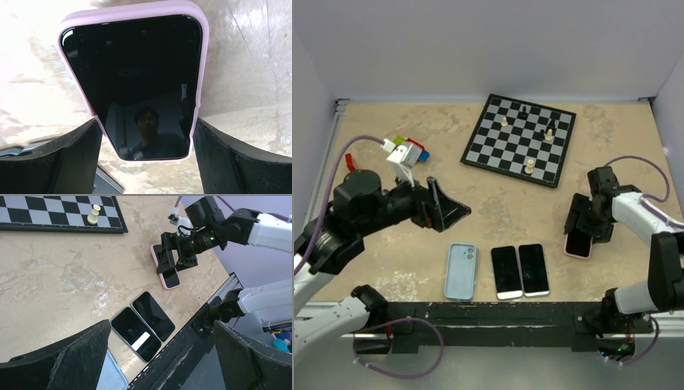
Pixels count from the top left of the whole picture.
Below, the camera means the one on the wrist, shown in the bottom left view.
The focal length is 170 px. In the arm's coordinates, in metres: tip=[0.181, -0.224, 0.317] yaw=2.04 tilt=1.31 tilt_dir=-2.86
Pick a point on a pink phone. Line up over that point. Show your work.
Pink phone: pixel (169, 279)
Where the gripper would land: (88, 351)
Offset right in the image ≈ 0.207 m
Offset up in the image ≈ 0.235 m
Image right, in the arm's axes = (cos(yaw), sin(yaw)) = (cos(2.04), sin(2.04)) = (-0.452, 0.892)
Image up, in the arm's axes = (-sin(yaw), cos(yaw)) = (-0.892, -0.452)
Move = offset right × image right + offset up × image up = 0.207 × (-0.452, 0.892) + 0.235 × (-0.892, -0.452) = (-0.303, 0.078) m
New position = tip + move = (0.181, -0.224) + (-0.303, 0.078) = (-0.122, -0.146) m
Length of the move = √((-0.303)² + 0.078²) = 0.313 m
Lined up already (within 0.02 m)? 0.313 ≥ 0.02, so no
